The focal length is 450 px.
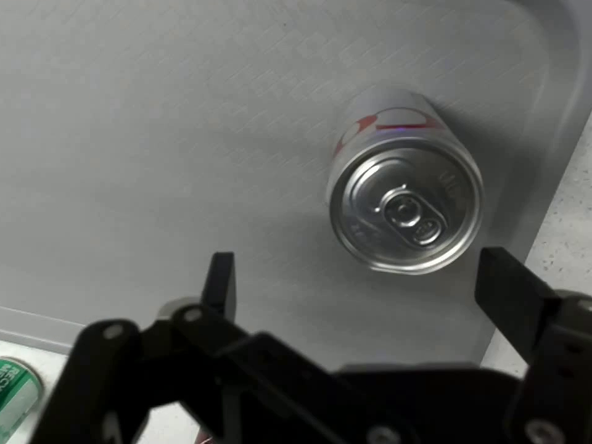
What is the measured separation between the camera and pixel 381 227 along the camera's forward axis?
165 mm

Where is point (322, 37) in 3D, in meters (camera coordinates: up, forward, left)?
(0.098, 0.238, -0.014)

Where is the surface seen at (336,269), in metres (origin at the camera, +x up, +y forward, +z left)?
(-0.031, 0.299, -0.026)

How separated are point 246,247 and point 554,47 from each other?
0.666 ft

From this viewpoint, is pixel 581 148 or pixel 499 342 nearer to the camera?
pixel 581 148

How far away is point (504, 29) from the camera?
0.748 feet

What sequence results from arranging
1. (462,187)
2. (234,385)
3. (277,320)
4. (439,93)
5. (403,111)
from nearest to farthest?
(234,385) → (462,187) → (403,111) → (439,93) → (277,320)

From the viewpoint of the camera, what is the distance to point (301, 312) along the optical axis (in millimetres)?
318

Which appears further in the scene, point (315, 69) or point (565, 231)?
point (565, 231)

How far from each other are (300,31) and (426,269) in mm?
144

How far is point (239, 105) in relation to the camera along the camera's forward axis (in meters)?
0.258

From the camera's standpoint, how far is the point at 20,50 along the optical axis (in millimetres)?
259

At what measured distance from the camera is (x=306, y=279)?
12.00 inches

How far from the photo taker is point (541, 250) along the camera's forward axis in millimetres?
279

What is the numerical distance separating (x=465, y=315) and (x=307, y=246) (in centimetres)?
11.1

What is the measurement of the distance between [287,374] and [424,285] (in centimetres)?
22.8

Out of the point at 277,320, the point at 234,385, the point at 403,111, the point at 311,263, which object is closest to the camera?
the point at 234,385

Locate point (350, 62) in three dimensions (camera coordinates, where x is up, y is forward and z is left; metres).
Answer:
(0.085, 0.242, -0.029)

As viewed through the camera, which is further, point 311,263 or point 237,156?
point 311,263

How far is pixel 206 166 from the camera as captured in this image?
0.909ft

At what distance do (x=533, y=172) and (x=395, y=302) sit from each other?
116mm

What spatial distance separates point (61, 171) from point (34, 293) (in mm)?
112

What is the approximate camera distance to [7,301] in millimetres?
347
